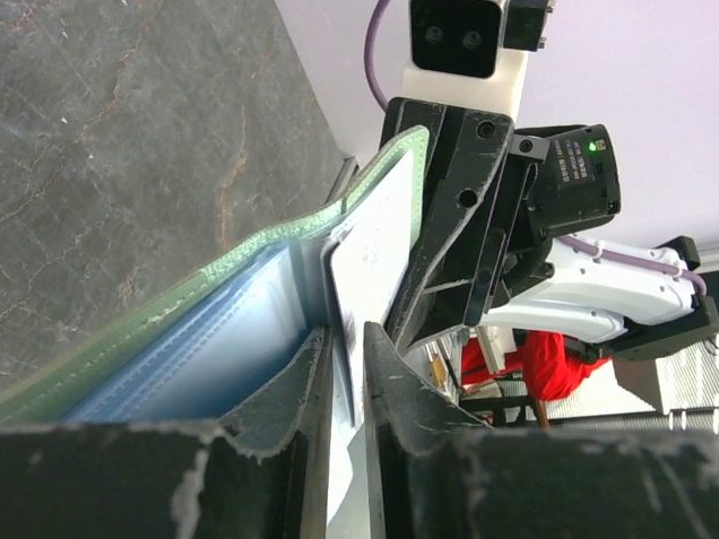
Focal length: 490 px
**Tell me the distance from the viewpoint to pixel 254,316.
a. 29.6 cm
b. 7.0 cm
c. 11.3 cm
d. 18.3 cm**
c. 11.3 cm

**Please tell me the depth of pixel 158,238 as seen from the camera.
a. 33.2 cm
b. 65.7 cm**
a. 33.2 cm

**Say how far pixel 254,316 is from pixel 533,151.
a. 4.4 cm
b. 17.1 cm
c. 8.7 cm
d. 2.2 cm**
b. 17.1 cm

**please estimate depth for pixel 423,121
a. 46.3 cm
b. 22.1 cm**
b. 22.1 cm

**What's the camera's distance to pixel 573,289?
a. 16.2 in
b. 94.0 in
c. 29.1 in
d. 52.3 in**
a. 16.2 in

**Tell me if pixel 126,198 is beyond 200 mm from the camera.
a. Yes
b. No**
a. Yes

